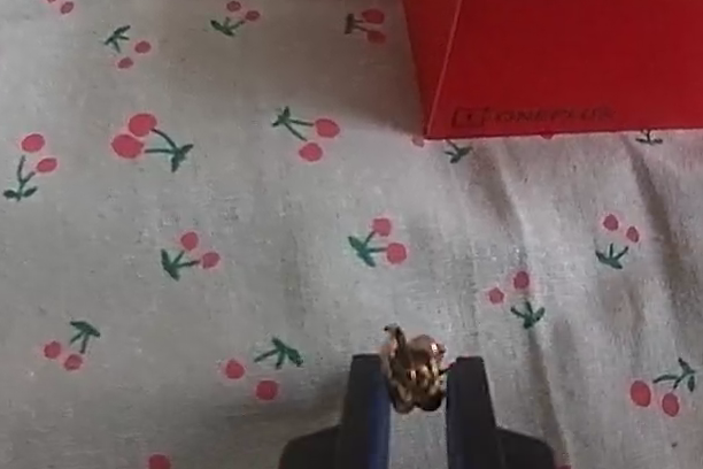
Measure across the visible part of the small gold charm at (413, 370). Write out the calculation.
True size ≈ 1.4 cm
Edge pixels: (413, 337), (413, 410)
Apparent size = 410 - 337 = 73 px
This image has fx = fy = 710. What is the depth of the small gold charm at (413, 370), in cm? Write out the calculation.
Depth = focal length × true size / apparent size = 710 × 1.4 / 73 = 13.6 cm
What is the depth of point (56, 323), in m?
0.132
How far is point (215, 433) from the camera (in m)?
0.127
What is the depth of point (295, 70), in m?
0.170
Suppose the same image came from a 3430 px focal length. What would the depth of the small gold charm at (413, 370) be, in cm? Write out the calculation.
Depth = focal length × true size / apparent size = 3430 × 1.4 / 73 = 65.8 cm
